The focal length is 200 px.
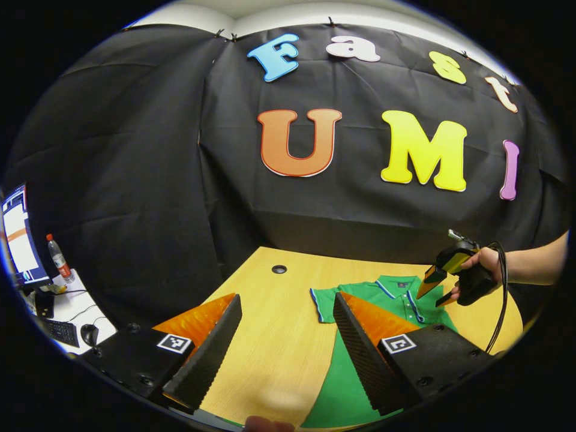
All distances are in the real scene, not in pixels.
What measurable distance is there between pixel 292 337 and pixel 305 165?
589 mm

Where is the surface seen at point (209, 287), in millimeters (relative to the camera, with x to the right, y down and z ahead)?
(-364, 370, 770)

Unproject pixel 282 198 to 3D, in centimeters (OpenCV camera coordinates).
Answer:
(-2.1, -7.4, 69.9)

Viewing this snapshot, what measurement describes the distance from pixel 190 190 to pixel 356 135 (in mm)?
643

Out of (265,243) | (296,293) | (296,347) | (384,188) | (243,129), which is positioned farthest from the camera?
(265,243)

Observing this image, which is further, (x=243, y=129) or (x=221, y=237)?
(x=221, y=237)

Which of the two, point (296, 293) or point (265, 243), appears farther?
point (265, 243)

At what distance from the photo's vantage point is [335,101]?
56.3 centimetres

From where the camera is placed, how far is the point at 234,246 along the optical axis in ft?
2.68

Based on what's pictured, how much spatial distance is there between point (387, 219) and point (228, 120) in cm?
72.1

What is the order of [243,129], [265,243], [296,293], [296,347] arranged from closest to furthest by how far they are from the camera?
[296,347]
[296,293]
[243,129]
[265,243]

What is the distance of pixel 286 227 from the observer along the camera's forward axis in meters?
0.72

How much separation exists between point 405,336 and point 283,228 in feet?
2.19

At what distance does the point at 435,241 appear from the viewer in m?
0.56

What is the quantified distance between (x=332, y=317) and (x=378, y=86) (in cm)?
85.0

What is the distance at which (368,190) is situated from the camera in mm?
594

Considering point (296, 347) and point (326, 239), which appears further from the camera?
point (326, 239)

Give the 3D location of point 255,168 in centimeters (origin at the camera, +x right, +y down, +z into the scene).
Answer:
(-12.5, -20.3, 70.2)

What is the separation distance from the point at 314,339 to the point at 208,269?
60.0 cm

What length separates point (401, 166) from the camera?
536 mm

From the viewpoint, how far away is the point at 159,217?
57.3 cm

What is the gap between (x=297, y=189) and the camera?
67.5cm

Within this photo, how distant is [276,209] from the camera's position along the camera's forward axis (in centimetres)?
71.6
